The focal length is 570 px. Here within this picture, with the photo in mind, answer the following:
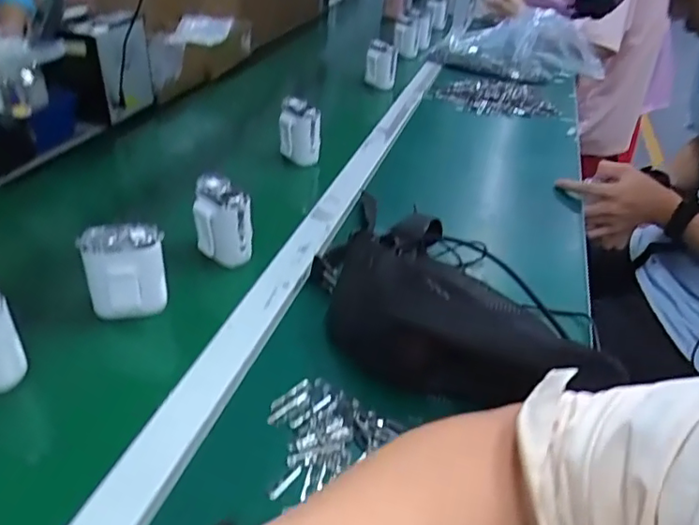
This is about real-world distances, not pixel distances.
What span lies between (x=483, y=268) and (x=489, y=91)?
1.976ft

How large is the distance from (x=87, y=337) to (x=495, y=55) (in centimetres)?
112.7

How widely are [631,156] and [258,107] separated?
1260 mm

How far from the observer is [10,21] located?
1.250 m

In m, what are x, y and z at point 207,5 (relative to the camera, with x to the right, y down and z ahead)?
(-0.325, -0.589, 1.315)

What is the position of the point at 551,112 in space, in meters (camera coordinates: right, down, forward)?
(0.388, -0.287, 1.104)

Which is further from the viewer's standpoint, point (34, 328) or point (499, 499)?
point (34, 328)

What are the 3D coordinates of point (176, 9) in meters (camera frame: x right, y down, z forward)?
(-0.380, -0.555, 1.264)

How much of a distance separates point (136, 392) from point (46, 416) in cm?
8.4

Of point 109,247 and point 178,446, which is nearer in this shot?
point 178,446

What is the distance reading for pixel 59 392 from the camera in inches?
21.37

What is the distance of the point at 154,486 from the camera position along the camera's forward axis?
0.416m

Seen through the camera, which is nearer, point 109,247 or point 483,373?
point 483,373

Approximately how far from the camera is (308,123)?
81.7 centimetres

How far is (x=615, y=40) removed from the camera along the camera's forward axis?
1.397m

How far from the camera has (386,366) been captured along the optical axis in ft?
1.665

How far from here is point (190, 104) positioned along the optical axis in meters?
1.182

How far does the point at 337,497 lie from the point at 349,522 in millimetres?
14

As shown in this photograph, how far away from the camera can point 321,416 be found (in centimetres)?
46.4

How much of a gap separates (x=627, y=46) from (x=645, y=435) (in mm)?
1415

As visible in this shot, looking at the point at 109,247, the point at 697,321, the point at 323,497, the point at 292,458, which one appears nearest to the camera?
the point at 323,497

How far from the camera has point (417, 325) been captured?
1.514ft

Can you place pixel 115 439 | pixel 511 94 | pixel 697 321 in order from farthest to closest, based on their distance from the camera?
pixel 511 94, pixel 697 321, pixel 115 439
